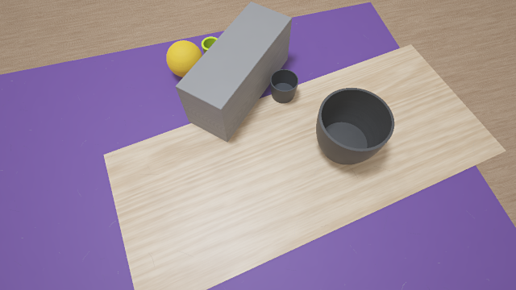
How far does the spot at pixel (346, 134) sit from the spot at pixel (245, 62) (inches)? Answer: 8
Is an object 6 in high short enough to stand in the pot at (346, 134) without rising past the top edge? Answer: No.
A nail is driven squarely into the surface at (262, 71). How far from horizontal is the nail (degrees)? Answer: 0
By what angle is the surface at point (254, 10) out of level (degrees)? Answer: 0
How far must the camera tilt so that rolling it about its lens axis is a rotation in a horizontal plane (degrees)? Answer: 27
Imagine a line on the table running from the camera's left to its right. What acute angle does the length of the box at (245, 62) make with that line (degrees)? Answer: 59
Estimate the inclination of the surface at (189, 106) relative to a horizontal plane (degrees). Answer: 90
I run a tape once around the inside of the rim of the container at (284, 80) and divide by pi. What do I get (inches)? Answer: 2
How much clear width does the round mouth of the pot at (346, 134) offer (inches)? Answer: 4
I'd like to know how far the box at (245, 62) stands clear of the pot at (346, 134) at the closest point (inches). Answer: 5
